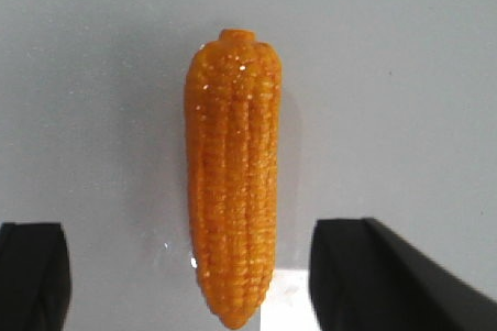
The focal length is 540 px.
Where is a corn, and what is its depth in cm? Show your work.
Location: (232, 81)
Endpoints: (225, 324), (234, 30)
Size in pixels = sqrt((234 - 225)^2 + (324 - 30)^2) = 294 px
Physical size ≈ 13.8 cm
Distance from the camera = focal length * physical size / size in pixels = 540 * 13.8 / 294 = 25.3 cm
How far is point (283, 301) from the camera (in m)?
0.281
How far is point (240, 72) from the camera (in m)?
0.244
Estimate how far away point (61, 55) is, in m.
0.296
